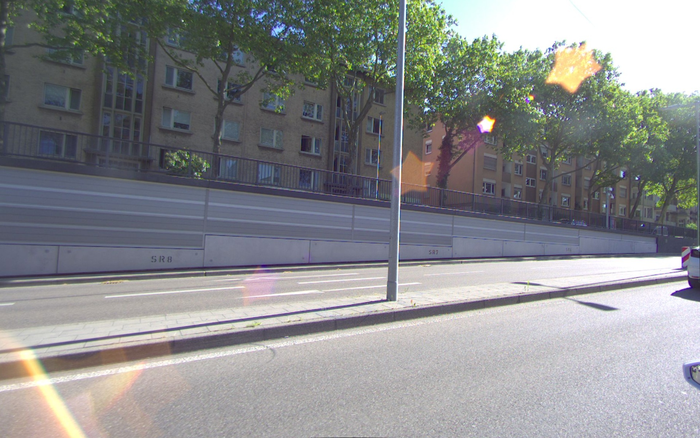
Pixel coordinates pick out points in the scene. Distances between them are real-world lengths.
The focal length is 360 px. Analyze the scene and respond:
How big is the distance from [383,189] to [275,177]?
10.3 meters

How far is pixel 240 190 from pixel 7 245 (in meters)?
6.59

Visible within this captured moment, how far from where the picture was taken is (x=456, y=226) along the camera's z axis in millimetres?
18933

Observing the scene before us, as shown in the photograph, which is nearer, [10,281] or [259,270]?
[10,281]

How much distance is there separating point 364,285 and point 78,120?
22.8m

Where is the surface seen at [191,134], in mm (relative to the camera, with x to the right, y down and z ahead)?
(-11308, -5855, 25156)

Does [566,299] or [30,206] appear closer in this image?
[566,299]

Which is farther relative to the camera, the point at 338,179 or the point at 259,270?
the point at 338,179

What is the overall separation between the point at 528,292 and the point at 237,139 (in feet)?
79.1

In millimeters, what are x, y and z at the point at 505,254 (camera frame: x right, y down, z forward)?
(8928, 1819, 20927)

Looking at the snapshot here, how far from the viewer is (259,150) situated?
2754cm

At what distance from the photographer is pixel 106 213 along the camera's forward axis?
1117 centimetres

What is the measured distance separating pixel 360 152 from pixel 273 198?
1924 centimetres

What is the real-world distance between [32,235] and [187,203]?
4154 millimetres

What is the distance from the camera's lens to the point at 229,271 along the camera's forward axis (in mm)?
12353

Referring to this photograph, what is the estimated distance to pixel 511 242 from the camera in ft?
69.3

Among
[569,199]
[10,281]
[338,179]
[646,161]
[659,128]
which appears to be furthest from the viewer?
[569,199]

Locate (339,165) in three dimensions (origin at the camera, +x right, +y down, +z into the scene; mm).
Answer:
(-1244, -5070, 33926)

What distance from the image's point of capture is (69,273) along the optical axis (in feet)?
34.7

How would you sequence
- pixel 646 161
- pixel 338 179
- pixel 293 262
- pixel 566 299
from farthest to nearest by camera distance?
pixel 646 161
pixel 338 179
pixel 293 262
pixel 566 299

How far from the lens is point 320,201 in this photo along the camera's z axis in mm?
14886

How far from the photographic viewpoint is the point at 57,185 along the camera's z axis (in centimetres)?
1056

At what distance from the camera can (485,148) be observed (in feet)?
132
